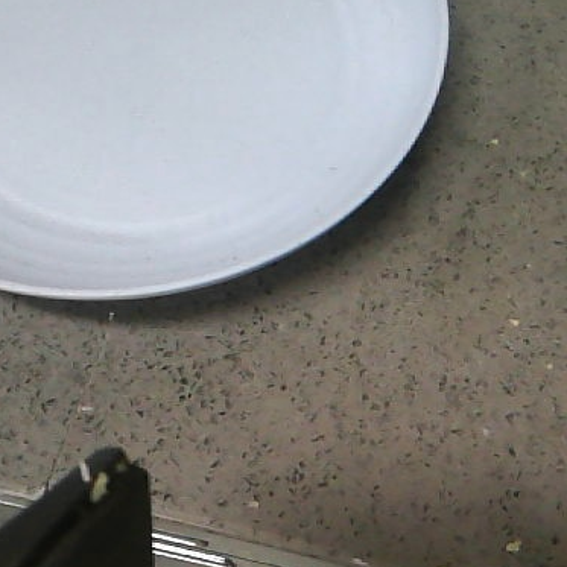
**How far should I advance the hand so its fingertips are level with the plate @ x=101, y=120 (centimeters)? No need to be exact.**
18 centimeters.

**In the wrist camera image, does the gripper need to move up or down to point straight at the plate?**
Up.

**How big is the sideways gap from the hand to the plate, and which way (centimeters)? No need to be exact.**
Left by 9 centimeters.

